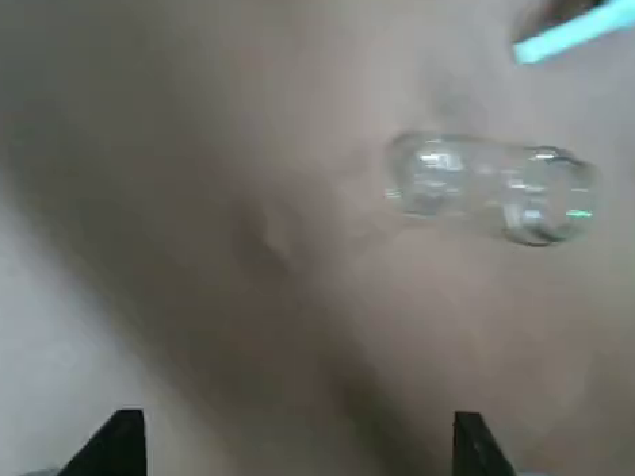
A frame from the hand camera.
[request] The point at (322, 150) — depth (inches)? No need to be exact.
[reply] roughly 17 in
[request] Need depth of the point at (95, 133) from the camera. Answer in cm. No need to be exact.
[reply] roughly 37 cm
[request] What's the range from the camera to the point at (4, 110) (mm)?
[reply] roughly 346 mm
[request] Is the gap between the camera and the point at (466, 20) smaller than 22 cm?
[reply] no
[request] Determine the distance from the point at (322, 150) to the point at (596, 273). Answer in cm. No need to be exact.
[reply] roughly 39 cm
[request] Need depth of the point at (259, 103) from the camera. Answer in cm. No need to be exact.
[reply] roughly 41 cm
